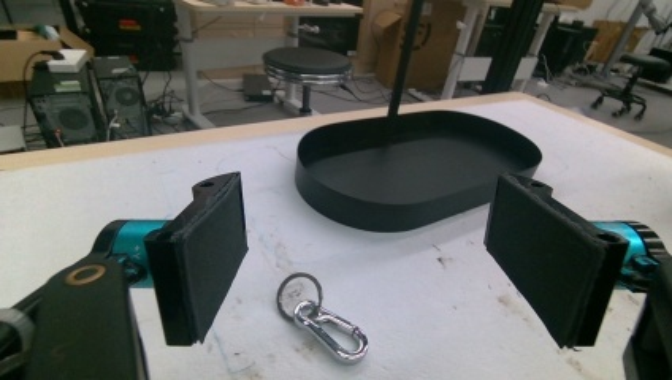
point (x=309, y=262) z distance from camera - 0.25 meters
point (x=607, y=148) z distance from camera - 0.51 meters
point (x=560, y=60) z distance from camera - 3.55 meters
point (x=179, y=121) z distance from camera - 1.76 meters
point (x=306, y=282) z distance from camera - 0.24 meters
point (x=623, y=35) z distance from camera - 3.63 meters
